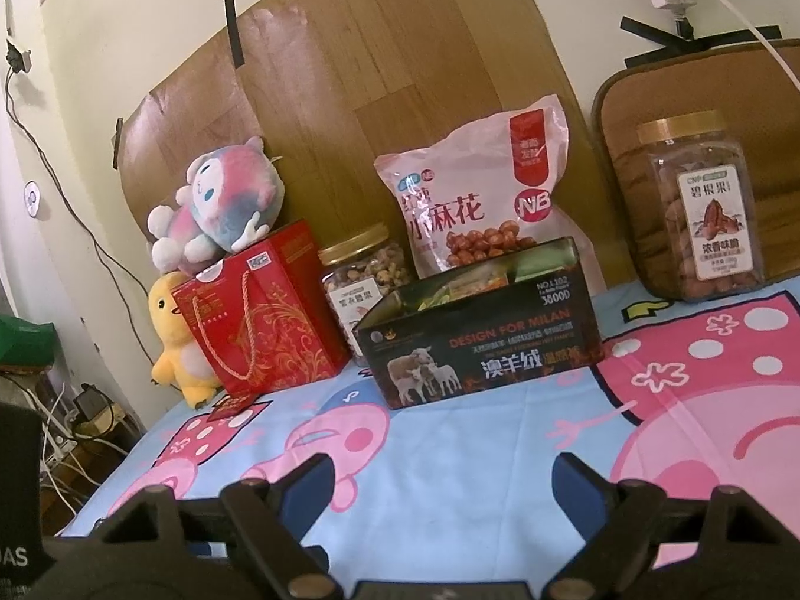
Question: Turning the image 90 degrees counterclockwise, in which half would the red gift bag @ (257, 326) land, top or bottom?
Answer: Bottom

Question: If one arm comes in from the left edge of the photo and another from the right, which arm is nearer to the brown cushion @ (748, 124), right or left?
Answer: Right

